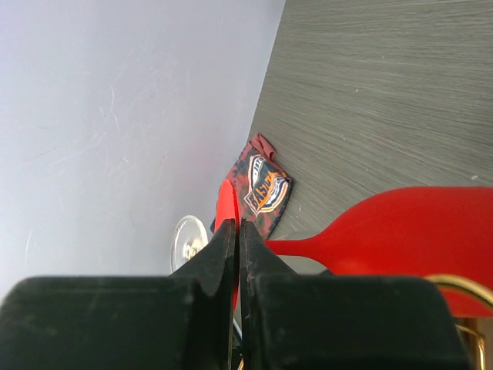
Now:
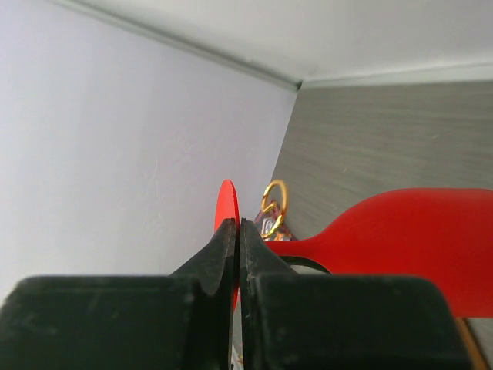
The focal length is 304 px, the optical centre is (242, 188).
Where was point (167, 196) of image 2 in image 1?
[131, 136]
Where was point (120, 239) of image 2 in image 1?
[79, 190]
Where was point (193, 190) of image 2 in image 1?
[163, 127]
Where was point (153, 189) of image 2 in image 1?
[113, 127]
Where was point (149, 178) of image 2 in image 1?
[106, 113]
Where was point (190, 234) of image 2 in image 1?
[163, 179]
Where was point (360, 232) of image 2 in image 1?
moved
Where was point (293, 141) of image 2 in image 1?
[282, 60]
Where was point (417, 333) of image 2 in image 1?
on the gripper
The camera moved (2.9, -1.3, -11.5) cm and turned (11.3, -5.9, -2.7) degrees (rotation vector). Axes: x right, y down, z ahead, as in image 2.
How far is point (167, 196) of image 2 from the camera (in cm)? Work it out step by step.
Match in image 1: (131, 136)
Lens distortion: small
With the camera's turn undone = (131, 136) rotated by (-11.3, 5.9, 2.7) degrees = (168, 193)
Shift in y = 193 - 196 = -3 px, too small to triangulate
Estimated depth ≈ 81.0 cm
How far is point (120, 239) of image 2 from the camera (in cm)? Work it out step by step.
Match in image 1: (79, 190)
Lens distortion: small
With the camera's turn undone = (79, 190) rotated by (-11.3, 5.9, 2.7) degrees = (114, 242)
Shift in x = 114 - 120 = -6 px, too small to triangulate
Estimated depth ≈ 80.5 cm
